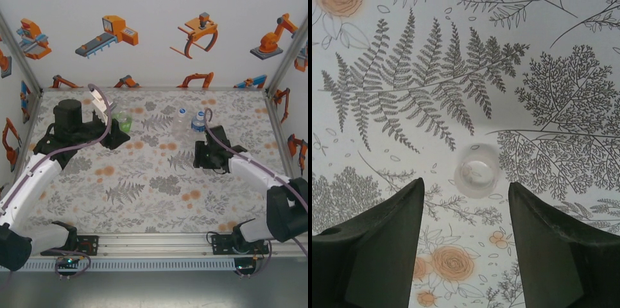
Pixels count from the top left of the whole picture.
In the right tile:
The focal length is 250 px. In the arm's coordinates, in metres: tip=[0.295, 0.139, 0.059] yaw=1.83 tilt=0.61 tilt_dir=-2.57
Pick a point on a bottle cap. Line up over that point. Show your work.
Bottle cap: pixel (477, 169)
Going straight down, the gripper lands at: (480, 161)
Gap right in the picture ≈ -0.002 m
Gap up in the picture ≈ -0.007 m
Picture right, in the arm's axes = (cos(yaw), sin(yaw)) = (cos(1.83), sin(1.83)) = (-0.256, 0.967)
Picture up, in the arm's axes = (-sin(yaw), cos(yaw)) = (-0.967, -0.256)
Move = gap right × picture right + gap up × picture up = -0.002 × (-0.256, 0.967) + (-0.007) × (-0.967, -0.256) = (0.007, 0.000) m
Target = tip + move = (0.295, 0.139) + (0.007, 0.000) = (0.302, 0.139) m
Distance to move = √(0.007² + 0.000²) = 0.007 m
Lined up already (within 0.02 m)? 0.007 < 0.02, so yes
